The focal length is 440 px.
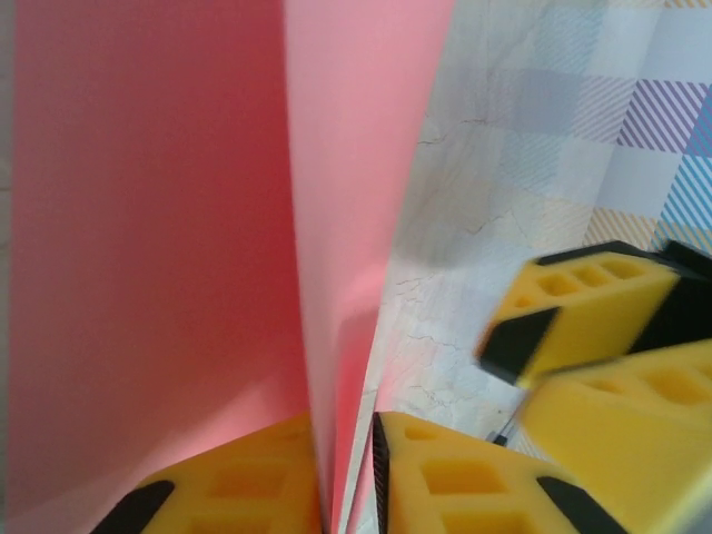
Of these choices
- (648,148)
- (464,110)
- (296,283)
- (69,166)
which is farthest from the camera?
(648,148)

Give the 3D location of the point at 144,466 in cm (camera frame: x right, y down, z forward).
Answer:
(-4.0, 3.9, 8.4)

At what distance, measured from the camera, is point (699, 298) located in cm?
13.6

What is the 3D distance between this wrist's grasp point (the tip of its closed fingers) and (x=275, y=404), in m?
0.029

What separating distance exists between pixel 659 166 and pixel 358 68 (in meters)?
0.615

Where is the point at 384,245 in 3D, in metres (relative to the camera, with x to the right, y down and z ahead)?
(0.011, -0.007, 0.135)

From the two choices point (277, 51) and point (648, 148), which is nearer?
point (277, 51)

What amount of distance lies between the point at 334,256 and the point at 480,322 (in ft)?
0.566

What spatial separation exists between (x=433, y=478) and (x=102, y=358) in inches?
2.23

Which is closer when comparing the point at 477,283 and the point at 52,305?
the point at 52,305

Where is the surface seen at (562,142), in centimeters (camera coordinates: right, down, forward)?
(14.5, -8.5, 29.5)

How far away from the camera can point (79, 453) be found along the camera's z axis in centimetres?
7.2

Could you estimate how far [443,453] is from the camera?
71mm

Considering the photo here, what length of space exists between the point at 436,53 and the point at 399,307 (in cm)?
8.4

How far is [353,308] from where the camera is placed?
13.1cm

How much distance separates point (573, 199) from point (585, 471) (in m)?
0.372

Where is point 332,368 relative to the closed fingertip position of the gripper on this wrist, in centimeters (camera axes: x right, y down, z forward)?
(-0.6, -0.5, 3.9)

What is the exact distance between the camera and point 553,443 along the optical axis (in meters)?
0.098

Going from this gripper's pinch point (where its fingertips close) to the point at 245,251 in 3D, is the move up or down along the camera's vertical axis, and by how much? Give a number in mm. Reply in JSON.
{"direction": "up", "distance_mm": 39}

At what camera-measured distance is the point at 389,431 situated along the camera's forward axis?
7.9 cm

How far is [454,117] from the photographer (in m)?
0.148

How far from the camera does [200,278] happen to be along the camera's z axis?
0.081m

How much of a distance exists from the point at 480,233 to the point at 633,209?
49.1cm

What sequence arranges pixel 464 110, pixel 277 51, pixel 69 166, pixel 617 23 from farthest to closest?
1. pixel 617 23
2. pixel 464 110
3. pixel 277 51
4. pixel 69 166

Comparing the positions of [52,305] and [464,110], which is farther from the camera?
[464,110]

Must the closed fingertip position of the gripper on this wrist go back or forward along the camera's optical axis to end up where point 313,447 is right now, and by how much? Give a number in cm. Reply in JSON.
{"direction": "back", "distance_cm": 2.0}

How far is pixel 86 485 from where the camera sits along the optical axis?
7.5cm
